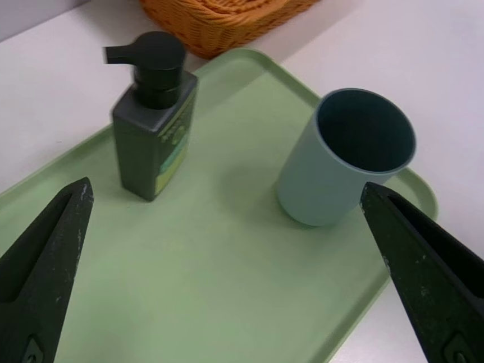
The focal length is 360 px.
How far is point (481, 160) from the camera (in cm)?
38.3
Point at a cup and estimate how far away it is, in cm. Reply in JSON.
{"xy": [354, 147], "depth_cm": 29.3}
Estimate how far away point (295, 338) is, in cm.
28.0
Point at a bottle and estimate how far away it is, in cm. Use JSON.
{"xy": [152, 111], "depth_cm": 23.1}
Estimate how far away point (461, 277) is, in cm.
8.4
